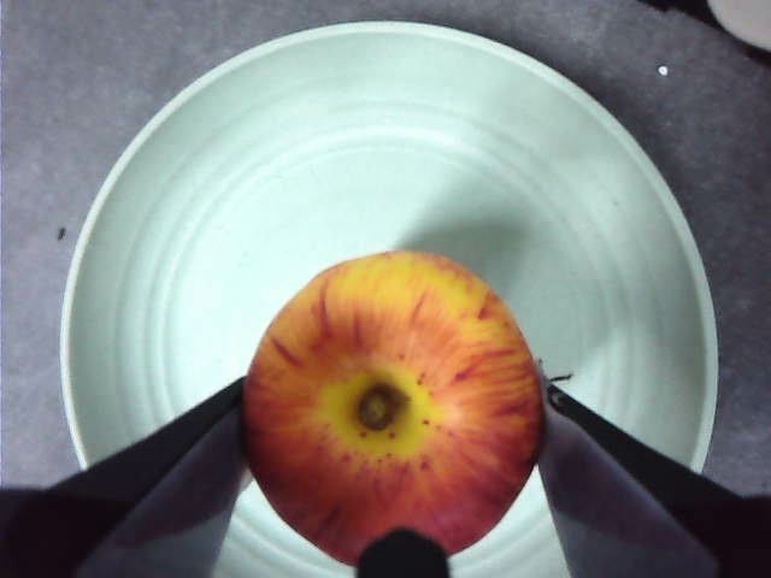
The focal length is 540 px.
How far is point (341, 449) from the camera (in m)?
0.105
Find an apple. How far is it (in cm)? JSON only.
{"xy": [392, 403], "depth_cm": 10.8}
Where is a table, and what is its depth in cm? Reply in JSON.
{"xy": [48, 108], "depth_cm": 20.6}
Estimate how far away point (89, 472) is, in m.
0.084
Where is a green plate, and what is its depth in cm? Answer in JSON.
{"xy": [302, 158], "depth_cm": 18.5}
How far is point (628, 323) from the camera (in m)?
0.170
